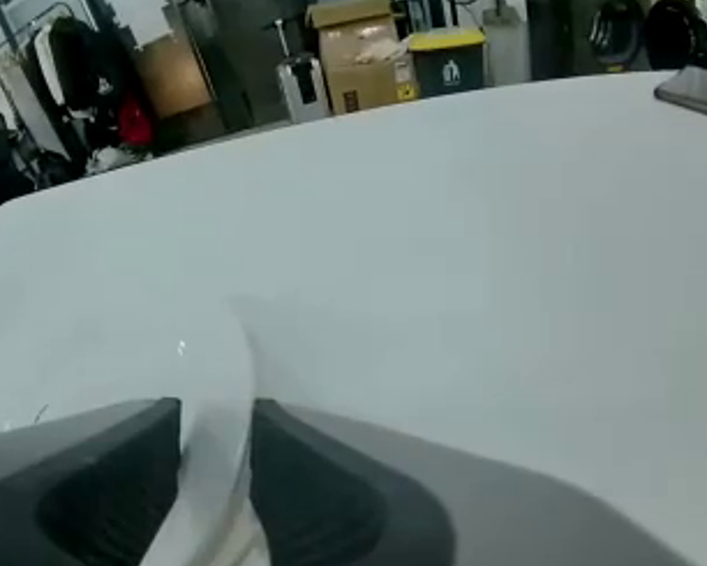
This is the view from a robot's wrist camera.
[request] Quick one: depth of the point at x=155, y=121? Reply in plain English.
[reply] About 245 cm.
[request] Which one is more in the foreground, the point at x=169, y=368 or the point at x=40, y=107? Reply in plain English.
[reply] The nearer one is the point at x=169, y=368.
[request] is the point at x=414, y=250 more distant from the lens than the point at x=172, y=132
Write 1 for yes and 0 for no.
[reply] 0
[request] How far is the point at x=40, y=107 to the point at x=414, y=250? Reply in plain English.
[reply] ~360 cm
